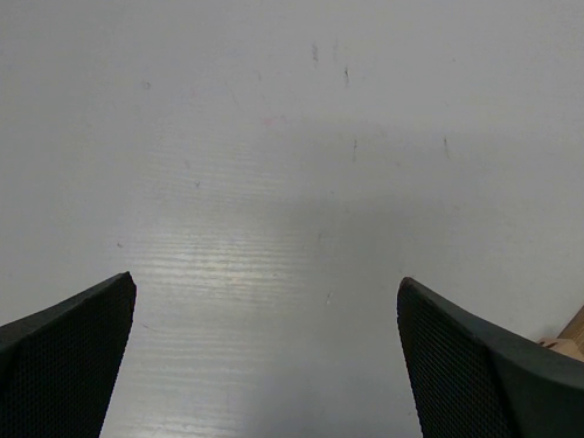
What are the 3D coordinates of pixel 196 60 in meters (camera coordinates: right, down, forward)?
(-0.069, -0.115, 0.330)

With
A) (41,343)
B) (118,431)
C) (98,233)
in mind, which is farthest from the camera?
(98,233)

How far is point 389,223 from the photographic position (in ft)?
1.01

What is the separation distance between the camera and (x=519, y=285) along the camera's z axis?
303mm

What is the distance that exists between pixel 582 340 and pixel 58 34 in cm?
41.1

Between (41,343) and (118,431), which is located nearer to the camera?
(41,343)

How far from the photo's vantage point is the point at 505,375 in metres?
0.07

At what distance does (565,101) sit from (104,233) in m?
0.34

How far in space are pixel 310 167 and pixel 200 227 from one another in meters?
0.09

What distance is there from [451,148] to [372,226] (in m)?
0.08

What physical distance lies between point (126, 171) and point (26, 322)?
222 mm

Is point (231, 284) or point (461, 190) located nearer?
point (231, 284)

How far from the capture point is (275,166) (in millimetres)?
315

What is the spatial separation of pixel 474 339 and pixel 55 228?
28.5 cm

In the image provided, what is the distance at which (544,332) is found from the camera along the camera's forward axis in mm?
297

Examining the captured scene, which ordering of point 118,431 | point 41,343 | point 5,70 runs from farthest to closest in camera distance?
point 5,70 → point 118,431 → point 41,343

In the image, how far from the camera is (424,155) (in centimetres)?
32.1

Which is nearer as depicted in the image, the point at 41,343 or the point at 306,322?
the point at 41,343

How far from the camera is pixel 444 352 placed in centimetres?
10.2

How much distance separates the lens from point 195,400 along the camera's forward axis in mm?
279

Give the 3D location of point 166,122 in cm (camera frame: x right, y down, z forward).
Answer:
(-8.8, -6.8, 31.9)

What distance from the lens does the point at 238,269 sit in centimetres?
29.8

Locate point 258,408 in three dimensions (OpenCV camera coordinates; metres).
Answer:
(-0.021, 0.117, 0.280)
